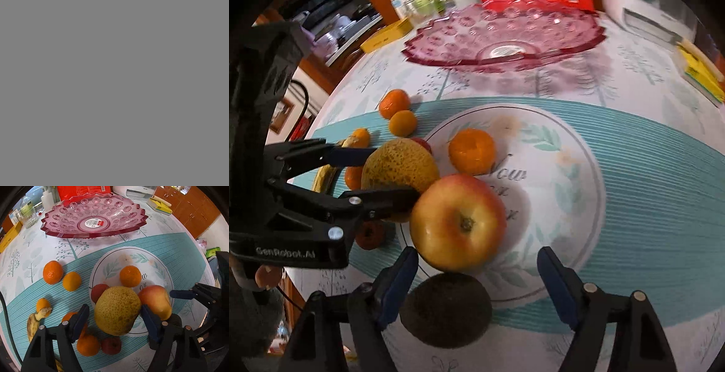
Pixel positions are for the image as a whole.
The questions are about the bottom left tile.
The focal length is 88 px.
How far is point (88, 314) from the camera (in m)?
0.105
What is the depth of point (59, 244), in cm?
17.8
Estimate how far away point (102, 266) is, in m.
0.177
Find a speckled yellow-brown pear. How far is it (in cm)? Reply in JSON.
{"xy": [117, 310], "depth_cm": 9.1}
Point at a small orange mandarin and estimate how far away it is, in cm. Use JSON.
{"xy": [130, 276], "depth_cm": 14.3}
